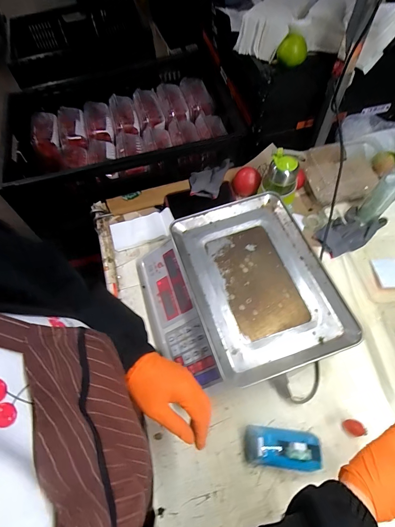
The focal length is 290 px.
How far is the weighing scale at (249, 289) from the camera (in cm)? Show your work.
Edges: (153, 340), (328, 273)
Physical size ≈ 35.9 cm
Apparent size = √((328 - 153)² + (340 - 273)²) = 187 px
Distance from the camera = focal length × physical size / apparent size = 290 × 35.9 / 187 = 55.7 cm
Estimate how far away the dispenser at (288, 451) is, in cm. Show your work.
Edges: (243, 443), (322, 454)
Physical size ≈ 12.8 cm
Apparent size = √((322 - 243)² + (454 - 443)²) = 80 px
Distance from the camera = focal length × physical size / apparent size = 290 × 12.8 / 80 = 46.4 cm
